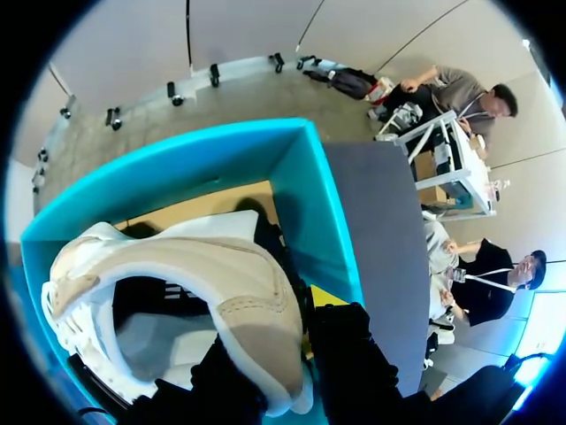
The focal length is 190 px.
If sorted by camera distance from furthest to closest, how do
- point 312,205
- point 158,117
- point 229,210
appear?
point 158,117 > point 229,210 > point 312,205

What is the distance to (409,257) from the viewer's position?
329 mm

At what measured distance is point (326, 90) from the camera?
4.140ft

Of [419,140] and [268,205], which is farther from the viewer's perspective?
[419,140]

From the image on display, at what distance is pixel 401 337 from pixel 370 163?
15.27 inches

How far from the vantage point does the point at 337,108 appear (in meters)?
1.268

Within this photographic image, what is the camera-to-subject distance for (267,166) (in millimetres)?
186

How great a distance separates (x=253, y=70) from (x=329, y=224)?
151.4 cm

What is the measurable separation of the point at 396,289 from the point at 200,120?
123.9cm

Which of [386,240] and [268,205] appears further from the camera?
[386,240]

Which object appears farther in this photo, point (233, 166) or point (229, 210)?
point (229, 210)

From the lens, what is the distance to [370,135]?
4.426 ft

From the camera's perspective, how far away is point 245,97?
1.030 meters

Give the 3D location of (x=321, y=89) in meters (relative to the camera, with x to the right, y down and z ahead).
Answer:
(0.211, -1.038, 1.246)

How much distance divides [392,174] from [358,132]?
117.7cm

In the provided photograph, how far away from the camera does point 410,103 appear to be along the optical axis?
108.5cm

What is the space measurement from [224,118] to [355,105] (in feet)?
3.578

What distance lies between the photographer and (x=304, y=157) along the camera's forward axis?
0.131m

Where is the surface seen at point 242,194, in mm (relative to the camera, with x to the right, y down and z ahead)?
(-68, -30, 232)

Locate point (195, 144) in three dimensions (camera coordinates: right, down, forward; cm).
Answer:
(-6.3, -4.6, 9.9)

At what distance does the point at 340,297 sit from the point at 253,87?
1.389 meters

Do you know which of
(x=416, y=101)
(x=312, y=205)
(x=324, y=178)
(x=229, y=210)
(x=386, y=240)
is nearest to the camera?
(x=324, y=178)

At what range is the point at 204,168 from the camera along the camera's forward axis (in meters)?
0.141
